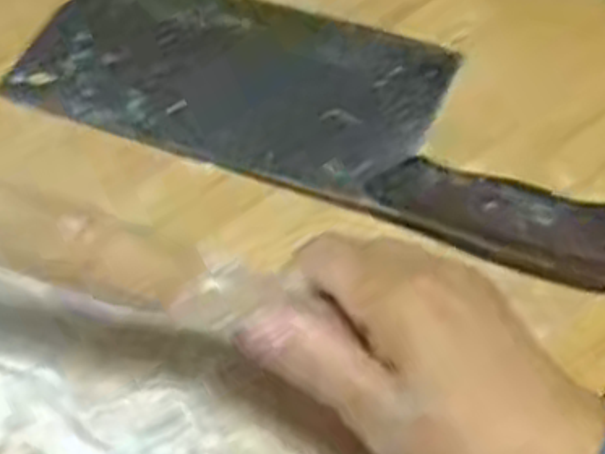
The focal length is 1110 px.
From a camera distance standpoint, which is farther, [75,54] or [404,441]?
[75,54]

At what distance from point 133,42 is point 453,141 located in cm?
16.4

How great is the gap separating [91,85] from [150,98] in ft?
0.10

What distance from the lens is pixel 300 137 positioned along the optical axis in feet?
1.68

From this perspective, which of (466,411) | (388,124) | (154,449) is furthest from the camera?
(388,124)

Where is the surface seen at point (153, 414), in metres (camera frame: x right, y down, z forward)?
(-0.059, 0.075, 0.444)

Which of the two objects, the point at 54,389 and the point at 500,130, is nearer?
the point at 54,389

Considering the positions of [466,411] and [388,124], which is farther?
[388,124]

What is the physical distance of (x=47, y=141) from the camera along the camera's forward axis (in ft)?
1.71

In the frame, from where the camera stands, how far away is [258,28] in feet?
1.77

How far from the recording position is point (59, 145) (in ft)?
1.71

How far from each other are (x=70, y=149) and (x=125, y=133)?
0.089 feet

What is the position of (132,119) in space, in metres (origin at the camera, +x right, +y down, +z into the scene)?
(-0.081, -0.051, 0.531)

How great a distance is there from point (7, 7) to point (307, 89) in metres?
0.19

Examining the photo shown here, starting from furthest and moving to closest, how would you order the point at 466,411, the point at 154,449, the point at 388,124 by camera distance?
the point at 388,124 > the point at 154,449 > the point at 466,411

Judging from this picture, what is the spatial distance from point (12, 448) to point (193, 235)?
117mm

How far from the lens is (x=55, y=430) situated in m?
0.44

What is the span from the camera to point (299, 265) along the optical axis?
1.304ft

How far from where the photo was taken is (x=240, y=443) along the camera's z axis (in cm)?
43.3

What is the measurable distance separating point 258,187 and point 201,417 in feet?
0.36

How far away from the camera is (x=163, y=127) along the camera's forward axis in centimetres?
52.7

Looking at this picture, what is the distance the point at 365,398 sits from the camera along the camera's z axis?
357mm

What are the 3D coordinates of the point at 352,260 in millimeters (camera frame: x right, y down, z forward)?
(18, 12, 390)
